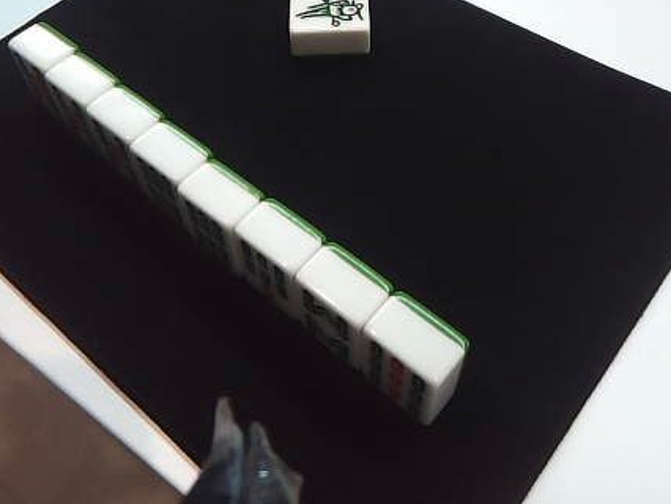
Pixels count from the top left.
Measured against the claw, the mahjong tile at (x=331, y=21) lies right.
Measured at the fingertips, my distance to the hand cards at (x=224, y=214) is 19.4 centimeters.
The gripper's remaining advance to be level with the mahjong tile at (x=331, y=21) is 30.9 centimeters.
